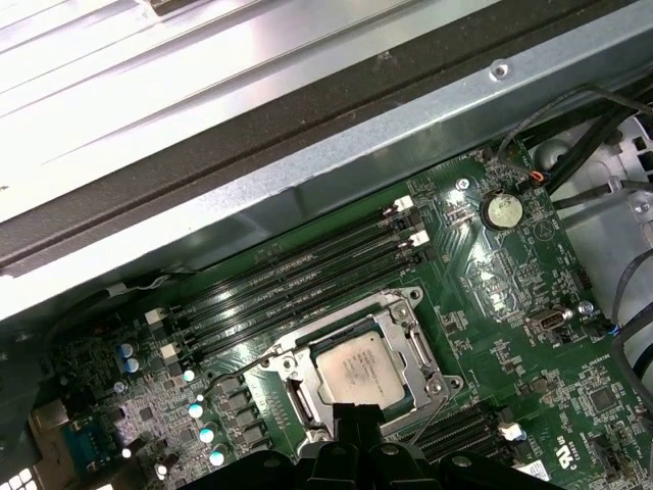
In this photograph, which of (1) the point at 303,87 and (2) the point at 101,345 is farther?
(2) the point at 101,345

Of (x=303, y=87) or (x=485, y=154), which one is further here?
(x=485, y=154)

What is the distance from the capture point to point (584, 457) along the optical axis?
9.04 inches

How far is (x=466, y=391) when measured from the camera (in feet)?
0.758

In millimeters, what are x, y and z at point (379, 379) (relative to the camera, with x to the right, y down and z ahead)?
(29, 71, 223)

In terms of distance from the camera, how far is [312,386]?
0.734 feet

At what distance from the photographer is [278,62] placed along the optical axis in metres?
0.262

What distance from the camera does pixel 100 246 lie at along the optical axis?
0.280ft

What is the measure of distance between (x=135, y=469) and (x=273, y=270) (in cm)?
13.6

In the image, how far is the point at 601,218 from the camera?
0.817 ft

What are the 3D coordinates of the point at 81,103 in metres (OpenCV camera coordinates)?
(-0.160, -0.096, 0.260)

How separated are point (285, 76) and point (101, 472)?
0.256 metres

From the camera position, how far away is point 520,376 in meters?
0.231

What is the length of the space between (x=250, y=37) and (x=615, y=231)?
0.863ft

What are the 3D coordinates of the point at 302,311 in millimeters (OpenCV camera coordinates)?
(-14, 35, 230)

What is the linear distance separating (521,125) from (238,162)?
0.554ft

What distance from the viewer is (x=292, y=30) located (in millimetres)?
262

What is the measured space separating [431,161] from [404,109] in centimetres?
14.0

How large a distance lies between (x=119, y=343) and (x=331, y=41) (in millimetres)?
228

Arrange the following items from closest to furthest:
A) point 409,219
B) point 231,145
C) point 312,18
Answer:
point 231,145 → point 409,219 → point 312,18

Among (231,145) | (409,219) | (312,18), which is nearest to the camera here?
(231,145)

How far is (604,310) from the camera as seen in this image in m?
0.245

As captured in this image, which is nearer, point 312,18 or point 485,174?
point 485,174
